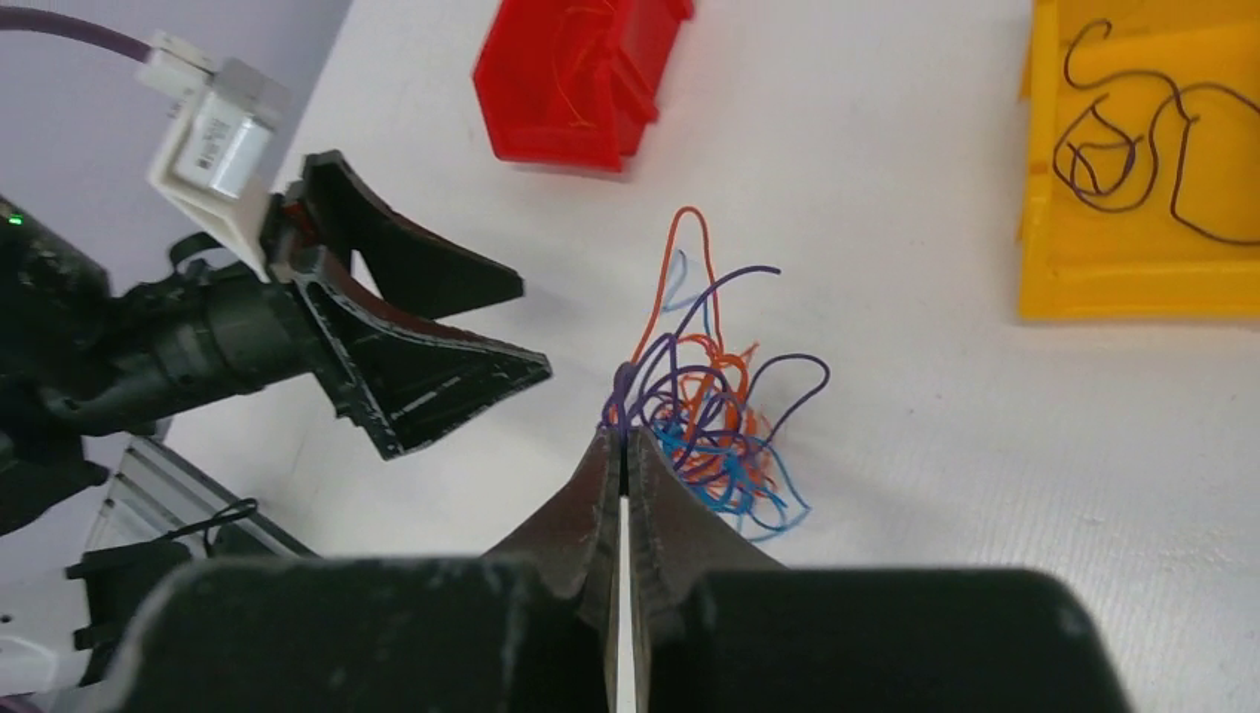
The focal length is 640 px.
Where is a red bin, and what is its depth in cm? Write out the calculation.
Pixel: (575, 52)
Edge pixels: (476, 85), (658, 85)
Span in the image = 658 − 476 = 182 px
Physical span ≈ 13.6 cm
Distance = focal length × physical span / span in the image = 640 × 13.6 / 182 = 47.8 cm
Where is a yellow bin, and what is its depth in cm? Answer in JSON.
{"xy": [1140, 230], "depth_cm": 33.0}
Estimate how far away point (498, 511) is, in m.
0.468
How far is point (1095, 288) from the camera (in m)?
0.304
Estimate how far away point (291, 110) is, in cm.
70.8
